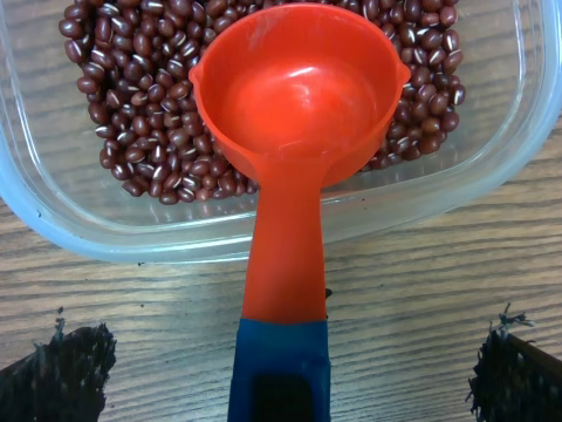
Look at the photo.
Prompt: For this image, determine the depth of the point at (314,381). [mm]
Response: 80

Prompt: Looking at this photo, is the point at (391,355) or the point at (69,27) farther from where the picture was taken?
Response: point at (391,355)

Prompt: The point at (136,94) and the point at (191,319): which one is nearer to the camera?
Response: point at (136,94)

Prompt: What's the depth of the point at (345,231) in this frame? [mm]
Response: 111

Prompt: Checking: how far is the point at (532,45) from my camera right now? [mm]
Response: 100

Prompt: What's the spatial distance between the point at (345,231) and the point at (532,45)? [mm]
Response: 72

